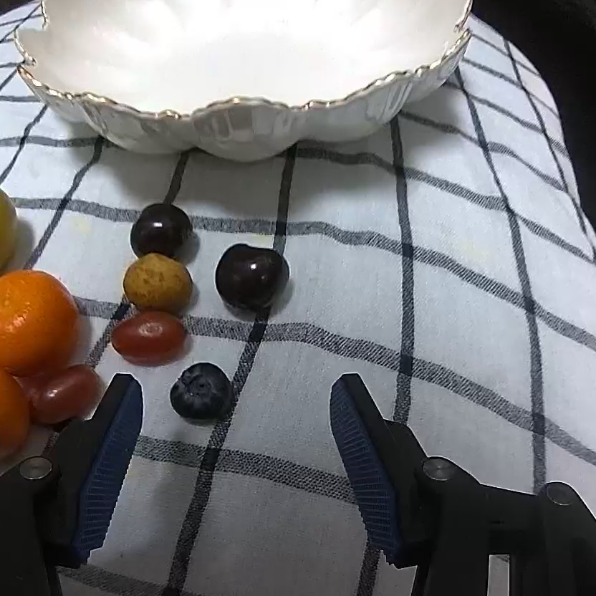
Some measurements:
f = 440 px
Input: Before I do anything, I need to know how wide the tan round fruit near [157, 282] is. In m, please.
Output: 0.029 m.
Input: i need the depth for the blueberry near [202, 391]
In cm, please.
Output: 15.1 cm.
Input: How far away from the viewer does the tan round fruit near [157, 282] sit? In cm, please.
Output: 17.0 cm.
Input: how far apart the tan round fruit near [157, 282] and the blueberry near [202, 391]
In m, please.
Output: 0.046 m.
